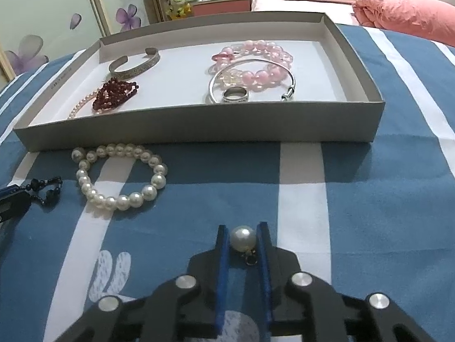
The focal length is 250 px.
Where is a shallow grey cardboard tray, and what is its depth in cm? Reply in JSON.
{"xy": [263, 120], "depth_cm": 15.2}
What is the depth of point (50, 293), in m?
0.110
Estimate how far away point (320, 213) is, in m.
0.132
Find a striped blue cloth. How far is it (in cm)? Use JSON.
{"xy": [451, 215], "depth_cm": 11.7}
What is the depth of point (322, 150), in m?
0.161
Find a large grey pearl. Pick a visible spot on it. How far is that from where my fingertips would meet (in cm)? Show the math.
Where the fingertips would meet: at (244, 241), depth ≈ 12.9 cm
Large grey pearl: at (242, 238), depth ≈ 12.0 cm
Forward = object depth − fingertip depth = 12.0 − 12.9 = -0.9 cm
Right of the fingertips ≈ -0.1 cm
Down from the fingertips ≈ -0.4 cm
Total distance = √(forward² + right² + down²) = √((-0.9)² + (-0.1)² + (-0.4)²) = 1.0 cm
